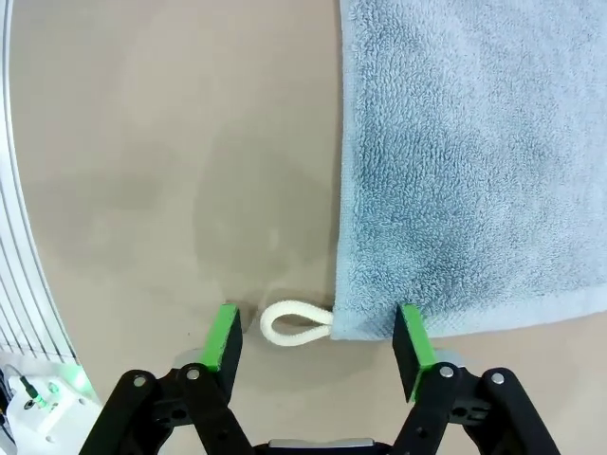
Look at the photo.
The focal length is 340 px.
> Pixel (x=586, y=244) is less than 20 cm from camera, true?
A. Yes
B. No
A
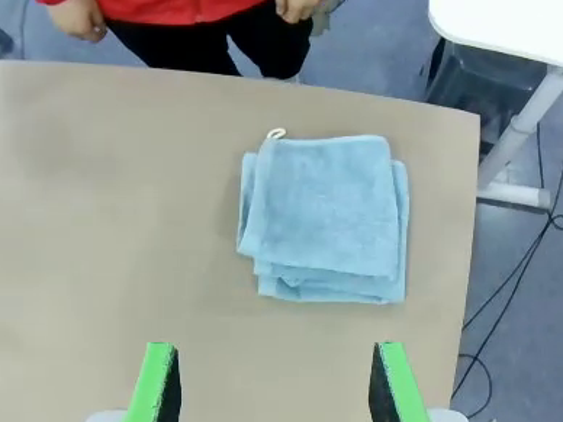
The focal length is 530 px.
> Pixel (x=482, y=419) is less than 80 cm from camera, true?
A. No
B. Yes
A
